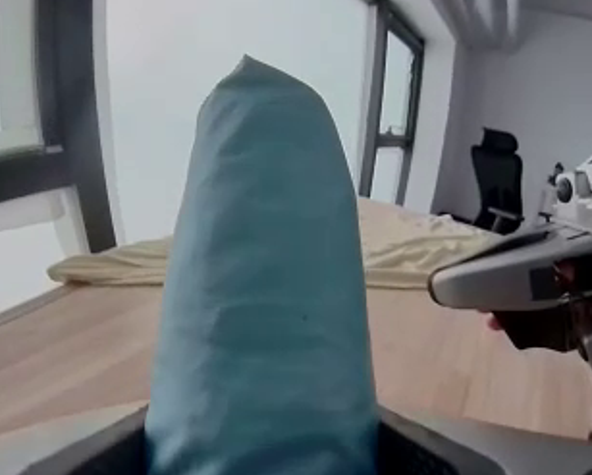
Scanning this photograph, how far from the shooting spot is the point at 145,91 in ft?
2.441

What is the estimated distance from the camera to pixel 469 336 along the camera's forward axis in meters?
0.372

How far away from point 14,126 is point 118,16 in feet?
1.334

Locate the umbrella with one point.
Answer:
(261, 406)

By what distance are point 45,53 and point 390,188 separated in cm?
268.6

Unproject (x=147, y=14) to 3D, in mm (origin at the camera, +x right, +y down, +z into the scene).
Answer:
(-405, -656, 666)

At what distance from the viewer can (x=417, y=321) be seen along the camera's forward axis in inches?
15.60

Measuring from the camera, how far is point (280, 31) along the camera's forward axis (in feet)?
3.614

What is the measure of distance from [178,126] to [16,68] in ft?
1.631

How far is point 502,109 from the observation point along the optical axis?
279.4 cm

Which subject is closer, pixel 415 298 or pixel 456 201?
pixel 415 298

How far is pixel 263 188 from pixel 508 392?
37.5cm

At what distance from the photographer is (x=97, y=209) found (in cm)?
63.1

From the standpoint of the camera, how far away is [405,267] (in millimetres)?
524

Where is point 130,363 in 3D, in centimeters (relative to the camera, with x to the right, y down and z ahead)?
(-17.7, 13.7, 26.5)

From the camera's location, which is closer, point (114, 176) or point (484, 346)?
point (484, 346)

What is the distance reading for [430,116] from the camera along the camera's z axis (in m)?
2.489

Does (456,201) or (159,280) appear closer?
(159,280)
